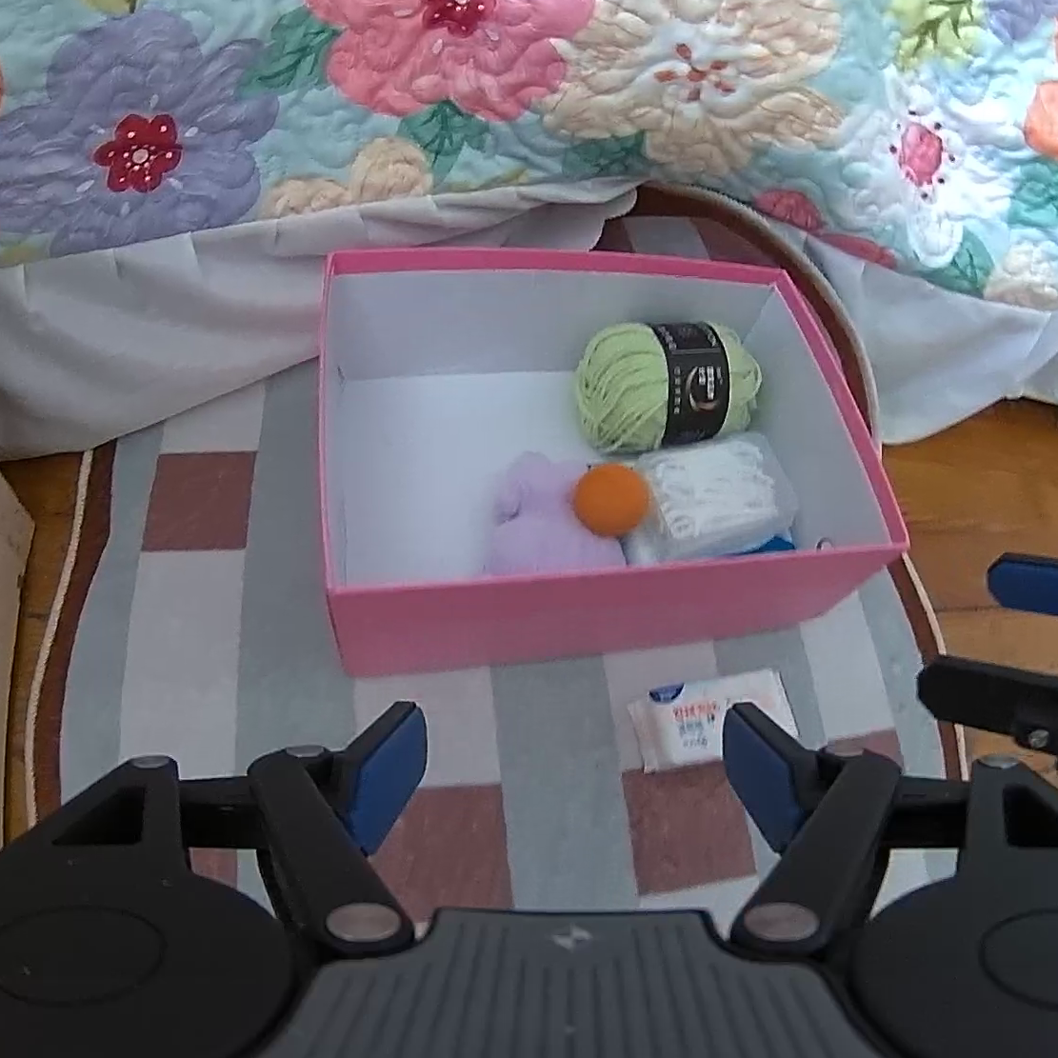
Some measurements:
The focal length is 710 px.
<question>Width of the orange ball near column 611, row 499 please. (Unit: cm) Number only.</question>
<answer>4.1</answer>
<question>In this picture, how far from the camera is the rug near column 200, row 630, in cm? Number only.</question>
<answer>34.6</answer>
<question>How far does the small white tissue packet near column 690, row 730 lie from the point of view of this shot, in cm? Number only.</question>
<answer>36.0</answer>
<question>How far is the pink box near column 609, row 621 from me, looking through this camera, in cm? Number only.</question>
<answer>34.4</answer>
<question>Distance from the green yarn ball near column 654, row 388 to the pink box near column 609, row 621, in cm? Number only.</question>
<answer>14.6</answer>
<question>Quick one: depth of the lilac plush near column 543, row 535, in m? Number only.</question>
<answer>0.378</answer>
